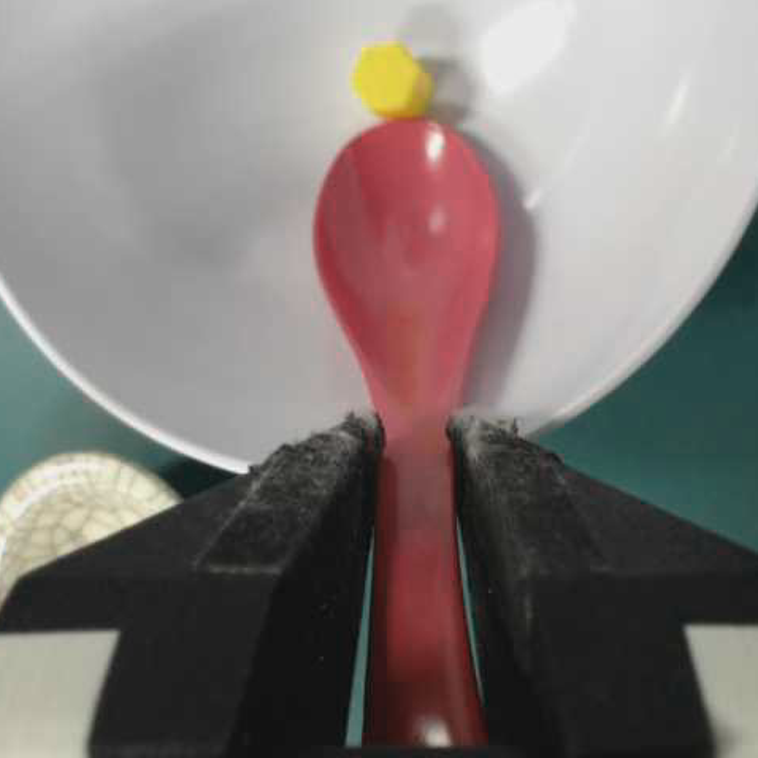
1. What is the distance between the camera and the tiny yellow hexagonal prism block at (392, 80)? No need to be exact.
20cm
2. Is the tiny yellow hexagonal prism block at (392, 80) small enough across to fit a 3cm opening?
Yes
